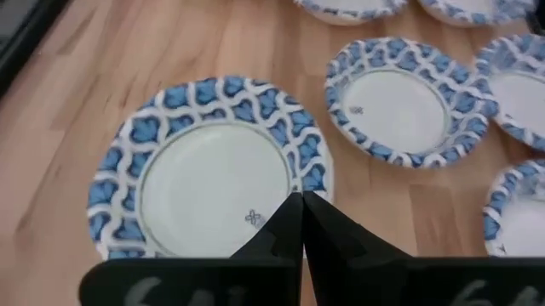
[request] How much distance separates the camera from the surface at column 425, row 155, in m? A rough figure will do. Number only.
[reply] 0.27
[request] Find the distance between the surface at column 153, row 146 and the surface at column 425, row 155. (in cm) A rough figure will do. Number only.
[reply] 26
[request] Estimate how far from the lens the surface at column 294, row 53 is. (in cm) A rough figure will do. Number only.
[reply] 39
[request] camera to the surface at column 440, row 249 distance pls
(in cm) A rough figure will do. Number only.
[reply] 27
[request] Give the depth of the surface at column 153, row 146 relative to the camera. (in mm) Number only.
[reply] 246
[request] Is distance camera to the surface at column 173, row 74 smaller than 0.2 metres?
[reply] No
